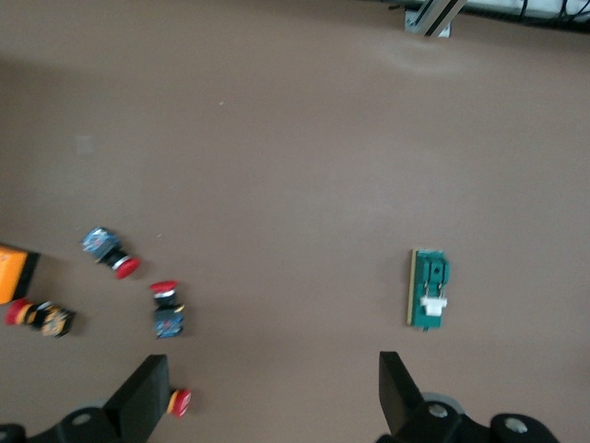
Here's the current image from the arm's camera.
**Question:** How far is the load switch at <429, 290> from where the fingertips are? In centimeters, please.
**Answer:** 43.0 centimeters

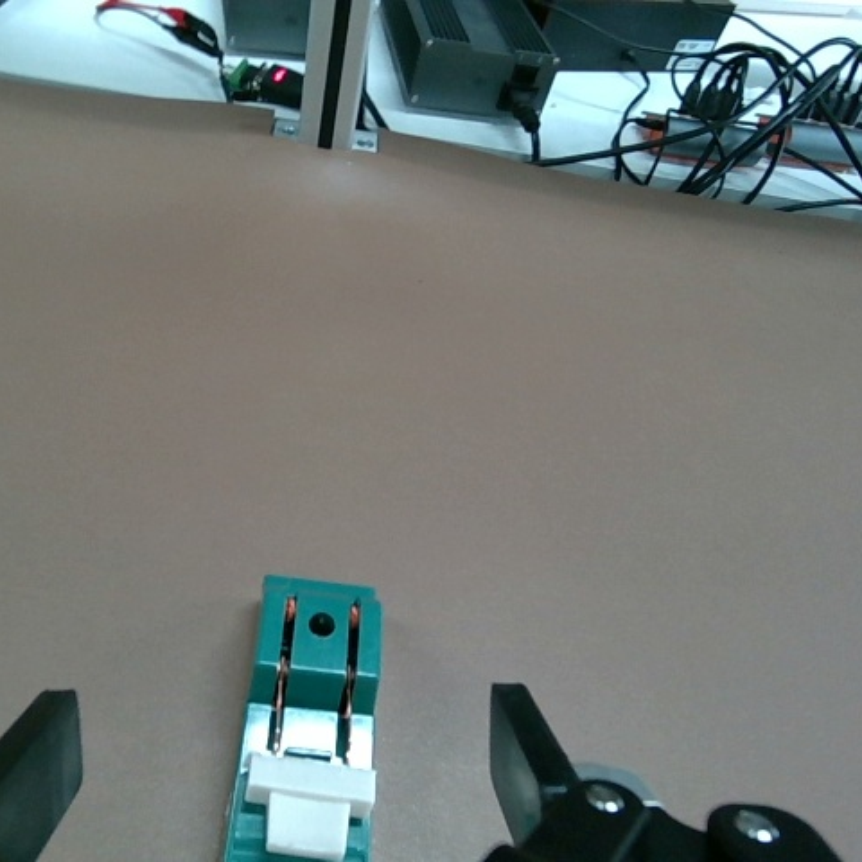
**Question:** How far is the load switch at <307, 728> from where the fingertips are? In centimeters, please.
**Answer:** 6.3 centimeters

